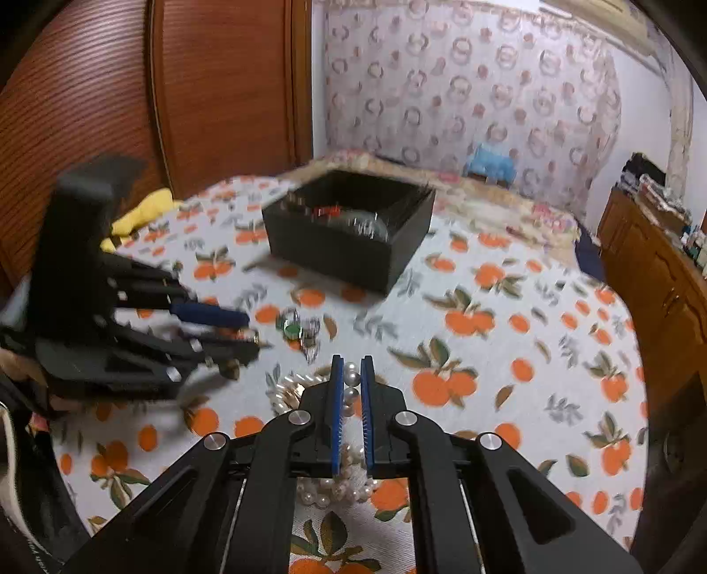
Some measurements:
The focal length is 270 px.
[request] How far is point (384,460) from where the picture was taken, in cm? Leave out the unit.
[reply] 6.7
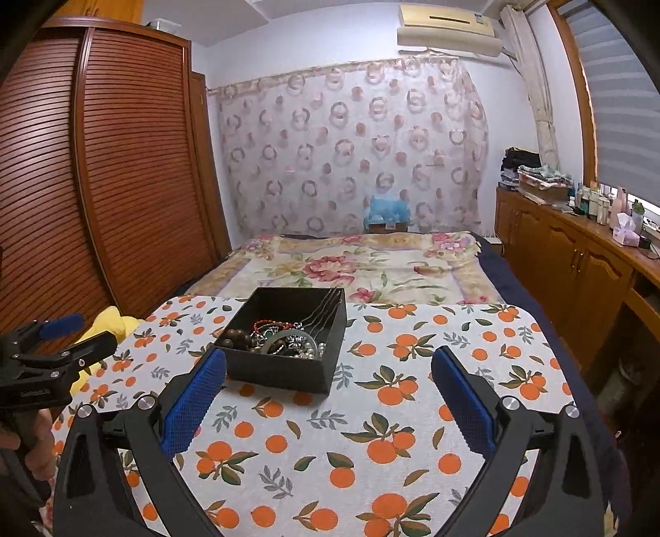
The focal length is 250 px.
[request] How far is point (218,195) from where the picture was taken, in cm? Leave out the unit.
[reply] 211.1
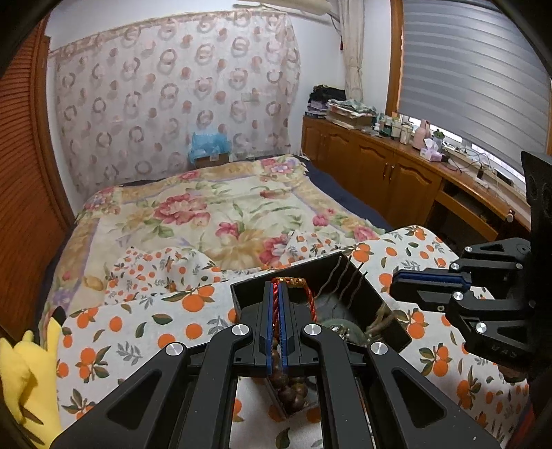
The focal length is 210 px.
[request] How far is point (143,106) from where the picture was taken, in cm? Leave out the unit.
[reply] 127.8
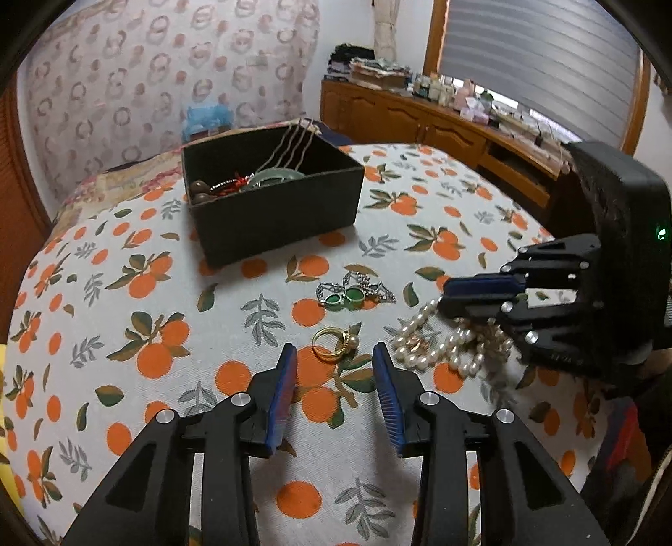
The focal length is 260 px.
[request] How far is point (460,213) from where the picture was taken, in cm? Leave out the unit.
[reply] 26.4
